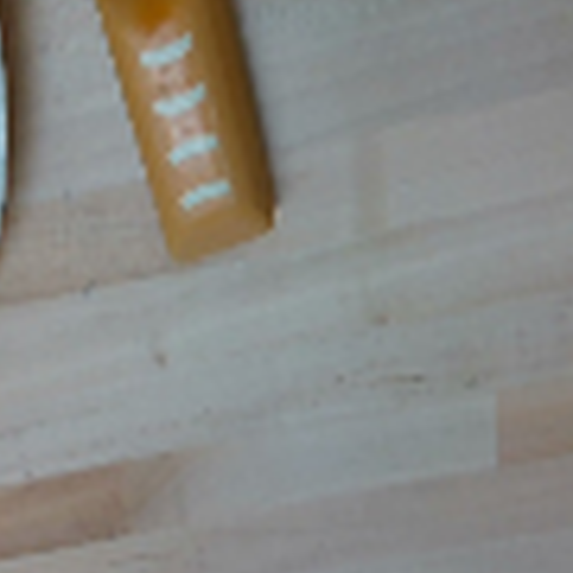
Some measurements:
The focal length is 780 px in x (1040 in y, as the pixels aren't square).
Prompt: how far pixel (x=480, y=270) from the bread at (x=181, y=79)
[meters] Leave out the unit.
Response: 0.150

Prompt: Could you estimate how far the bread at (x=181, y=79) is from the camera (meters)? Leave out the unit.
Response: 0.314

Prompt: 0.2 m — is pixel (x=557, y=474) closer than that to the camera?
Response: No

Prompt: Does pixel (x=206, y=563) lie beyond 0.3 m of the camera?
Response: Yes

Prompt: Can you tell how far pixel (x=47, y=181) is from the camera (meters)? Leave out the unit.
Response: 0.355

Prompt: Is pixel (x=85, y=92) or is pixel (x=219, y=436) the farther one from the camera?
Response: pixel (x=219, y=436)

Prompt: Are the camera and pixel (x=353, y=455) separated by more than 0.62 m?
Response: No

